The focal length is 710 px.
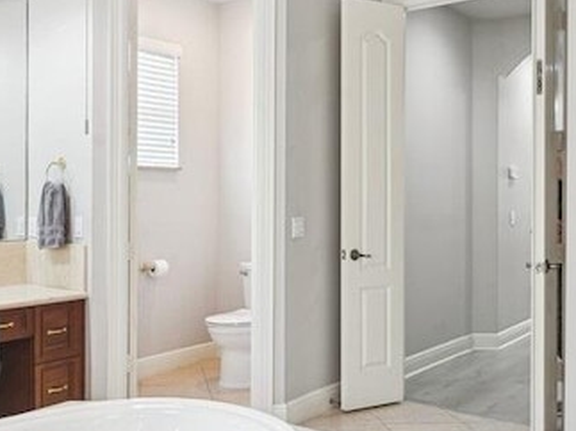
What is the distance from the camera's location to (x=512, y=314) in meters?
6.14

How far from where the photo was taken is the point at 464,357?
5618mm

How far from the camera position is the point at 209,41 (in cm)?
512

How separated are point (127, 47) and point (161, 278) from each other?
178cm

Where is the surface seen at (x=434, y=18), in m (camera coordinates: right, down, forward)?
(1.04, -1.44, 5.31)

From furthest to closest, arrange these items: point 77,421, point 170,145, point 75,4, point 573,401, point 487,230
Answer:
1. point 487,230
2. point 170,145
3. point 75,4
4. point 573,401
5. point 77,421

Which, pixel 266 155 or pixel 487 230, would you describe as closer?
pixel 266 155

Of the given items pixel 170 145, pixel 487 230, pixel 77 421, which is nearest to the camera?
pixel 77 421

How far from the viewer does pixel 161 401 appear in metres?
2.41

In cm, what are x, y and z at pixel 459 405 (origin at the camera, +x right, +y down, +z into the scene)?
(96, 109, 433)

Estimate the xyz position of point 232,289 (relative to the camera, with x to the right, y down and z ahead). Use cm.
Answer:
(-41, 54, 522)

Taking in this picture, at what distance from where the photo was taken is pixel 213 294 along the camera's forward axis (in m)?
5.20

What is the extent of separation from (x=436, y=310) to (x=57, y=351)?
9.85ft

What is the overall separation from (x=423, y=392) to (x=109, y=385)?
2021 mm

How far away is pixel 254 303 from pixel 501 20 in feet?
11.3

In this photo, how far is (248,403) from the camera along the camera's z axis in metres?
4.12

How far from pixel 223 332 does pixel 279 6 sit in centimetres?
194

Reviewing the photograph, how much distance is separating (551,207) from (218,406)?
72.9 inches

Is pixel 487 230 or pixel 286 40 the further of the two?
pixel 487 230

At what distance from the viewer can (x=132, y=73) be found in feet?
11.6

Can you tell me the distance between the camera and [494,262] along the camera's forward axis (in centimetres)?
597

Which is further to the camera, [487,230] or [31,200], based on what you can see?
[487,230]

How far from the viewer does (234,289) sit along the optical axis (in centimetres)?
521
